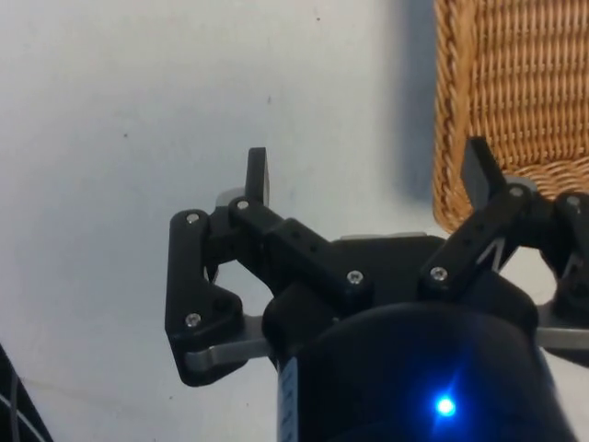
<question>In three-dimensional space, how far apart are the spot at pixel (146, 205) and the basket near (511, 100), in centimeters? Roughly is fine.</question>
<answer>30 cm</answer>
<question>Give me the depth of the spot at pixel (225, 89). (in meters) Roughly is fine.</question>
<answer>0.41 m</answer>
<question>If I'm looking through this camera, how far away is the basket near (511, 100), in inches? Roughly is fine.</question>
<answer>16 in</answer>
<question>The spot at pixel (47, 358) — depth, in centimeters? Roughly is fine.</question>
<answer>58 cm</answer>
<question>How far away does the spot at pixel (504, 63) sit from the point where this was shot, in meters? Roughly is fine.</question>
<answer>0.39 m</answer>
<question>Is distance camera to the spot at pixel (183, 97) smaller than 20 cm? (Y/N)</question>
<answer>N</answer>
